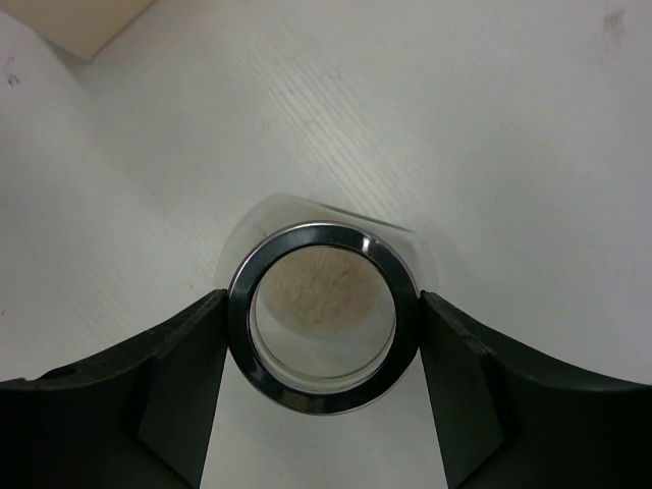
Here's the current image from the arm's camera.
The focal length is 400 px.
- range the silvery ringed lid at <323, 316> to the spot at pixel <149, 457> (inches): 6.3
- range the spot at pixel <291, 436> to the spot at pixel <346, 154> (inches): 6.9
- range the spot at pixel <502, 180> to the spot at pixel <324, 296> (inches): 4.9
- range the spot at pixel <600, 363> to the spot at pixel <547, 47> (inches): 7.5
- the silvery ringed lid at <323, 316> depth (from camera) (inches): 9.4
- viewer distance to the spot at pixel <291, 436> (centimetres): 24.6
